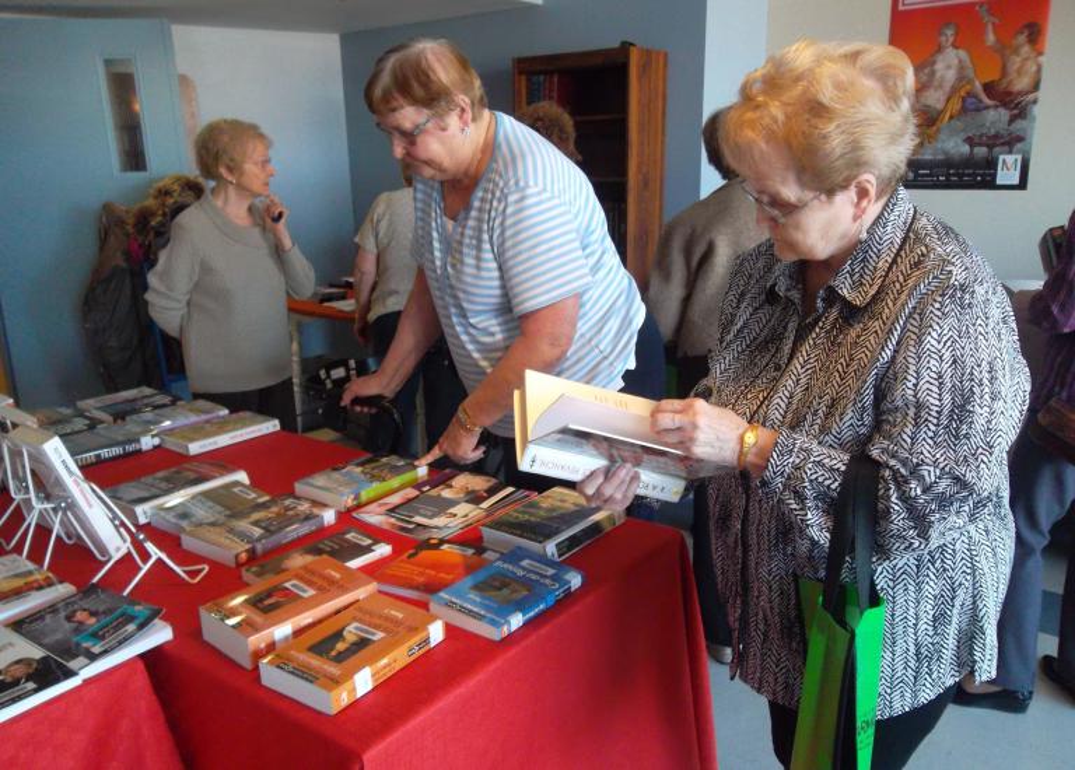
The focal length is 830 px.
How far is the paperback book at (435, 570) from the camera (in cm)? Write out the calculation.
Edges: (372, 576), (498, 555)
Physical span ≈ 19.2 cm
Span in pixels = √((498 - 372)² + (576 - 555)²) = 128 px
Distance from the camera = focal length × physical span / span in pixels = 830 × 19.2 / 128 = 124.5 cm
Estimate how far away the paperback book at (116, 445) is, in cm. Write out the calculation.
Edges: (69, 454), (154, 433)
Physical span ≈ 19.4 cm
Span in pixels = √((154 - 69)² + (454 - 433)²) = 88 px
Distance from the camera = focal length × physical span / span in pixels = 830 × 19.4 / 88 = 183.0 cm
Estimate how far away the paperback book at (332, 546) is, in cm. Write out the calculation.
Edges: (249, 583), (377, 537)
Physical span ≈ 21.5 cm
Span in pixels = √((377 - 249)² + (583 - 537)²) = 136 px
Distance from the camera = focal length × physical span / span in pixels = 830 × 21.5 / 136 = 131.2 cm
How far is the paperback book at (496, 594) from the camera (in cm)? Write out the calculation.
Edges: (429, 606), (582, 575)
Physical span ≈ 21.7 cm
Span in pixels = √((582 - 429)² + (606 - 575)²) = 156 px
Distance from the camera = focal length × physical span / span in pixels = 830 × 21.7 / 156 = 115.5 cm
